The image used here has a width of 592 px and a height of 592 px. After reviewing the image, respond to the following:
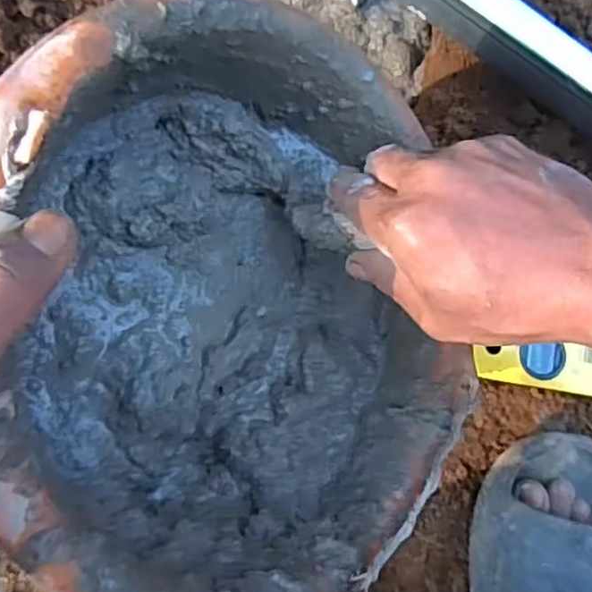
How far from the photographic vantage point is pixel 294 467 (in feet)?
1.263

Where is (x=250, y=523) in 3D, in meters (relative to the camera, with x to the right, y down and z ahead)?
(-0.022, 0.117, 0.369)

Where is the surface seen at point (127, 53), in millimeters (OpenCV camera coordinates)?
(-70, -104, 285)

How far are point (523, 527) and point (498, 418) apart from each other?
0.081 m

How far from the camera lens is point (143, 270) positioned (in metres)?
0.358

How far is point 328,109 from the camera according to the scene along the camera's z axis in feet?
1.291

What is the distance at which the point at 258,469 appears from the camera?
0.384 m

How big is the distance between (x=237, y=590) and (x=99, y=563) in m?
0.068

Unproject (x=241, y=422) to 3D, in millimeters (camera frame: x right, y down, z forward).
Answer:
(-29, 68, 388)

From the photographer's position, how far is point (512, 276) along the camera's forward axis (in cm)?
27.1

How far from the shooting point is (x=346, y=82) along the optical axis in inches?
14.56

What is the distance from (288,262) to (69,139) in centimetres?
13.5

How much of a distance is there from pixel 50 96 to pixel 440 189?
0.524 feet

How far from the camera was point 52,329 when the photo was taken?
13.64 inches

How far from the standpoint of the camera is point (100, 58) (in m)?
0.280

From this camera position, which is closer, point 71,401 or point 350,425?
point 71,401

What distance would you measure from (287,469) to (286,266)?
0.112m

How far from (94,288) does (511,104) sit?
36.5 cm

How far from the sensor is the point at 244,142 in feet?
1.212
